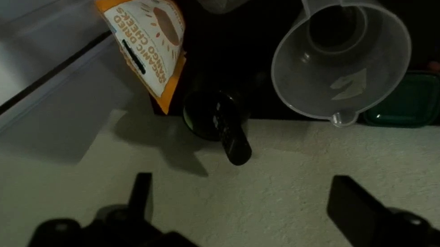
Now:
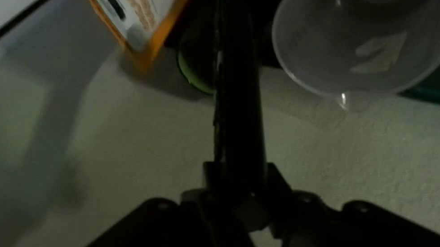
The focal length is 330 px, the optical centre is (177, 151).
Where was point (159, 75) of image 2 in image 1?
[156, 136]
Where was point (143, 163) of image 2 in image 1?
[160, 208]
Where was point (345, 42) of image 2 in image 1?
[321, 80]
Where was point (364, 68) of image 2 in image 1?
[343, 94]
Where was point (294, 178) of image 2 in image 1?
[306, 197]
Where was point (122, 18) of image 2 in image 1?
[143, 72]
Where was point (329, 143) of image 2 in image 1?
[324, 166]
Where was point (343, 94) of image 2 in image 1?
[334, 115]
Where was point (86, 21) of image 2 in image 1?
[74, 104]
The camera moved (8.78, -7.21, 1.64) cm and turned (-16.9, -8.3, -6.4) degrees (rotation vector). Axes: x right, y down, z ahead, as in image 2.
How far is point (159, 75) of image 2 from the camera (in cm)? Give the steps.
Match in image 1: (156, 136)
Lens distortion: small
With the camera's turn undone = (156, 136) rotated by (16.9, 8.3, 6.4) degrees = (212, 34)
Shift in x = 212 - 159 = 53 px
Pixels from centre = 212 - 177 = 35 px
Depth = (focal length * move right - pixels from centre * move ahead) / shift = (330 * 8.78 - 35 * 1.64) / 53 = (2897.4 - 57.4) / 53 = 2840 / 53 = 53.6 cm
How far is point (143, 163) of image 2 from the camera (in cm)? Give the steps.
Match in image 1: (160, 208)
Lens distortion: small
With the camera's turn undone = (160, 208) rotated by (16.9, 8.3, 6.4) degrees = (207, 110)
Shift in x = 207 - 143 = 64 px
Pixels from centre = 207 - 177 = 30 px
Depth = (focal length * move right - pixels from centre * move ahead) / shift = (330 * 8.78 - 30 * 1.64) / 64 = (2897.4 - 49.2) / 64 = 2848.2 / 64 = 44.5 cm
